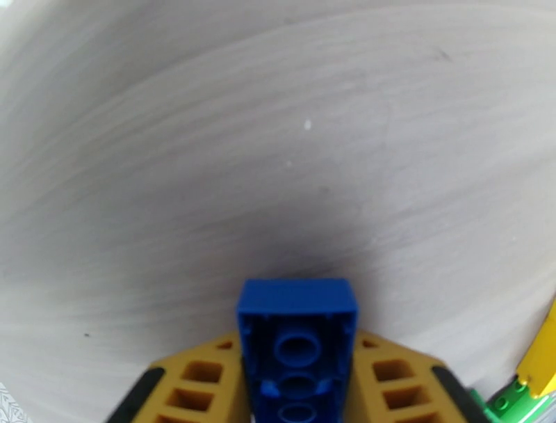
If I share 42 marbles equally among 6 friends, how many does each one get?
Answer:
Each friend gets 7 marbles.
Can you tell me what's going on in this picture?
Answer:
A gripper holds a blue toy brick above a pale grey surface, with parts of a yellow and a green piece visible at the lower right.
What distance separates the spot at pixel (153, 255) from the camera?
Answer:
Approximately 9.1 centimeters
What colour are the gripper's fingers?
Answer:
The gripper's fingers are a yellow-orange colour with black edges.
Please estimate how far the spot at pixel (224, 373) lies from the spot at pixel (164, 67).
Answer:
Approximately 9.1 centimeters
Need the camera-distance difference: the spot at pixel (240, 248) minus the spot at pixel (222, 379).
Answer:
Approximately 3.1 centimeters
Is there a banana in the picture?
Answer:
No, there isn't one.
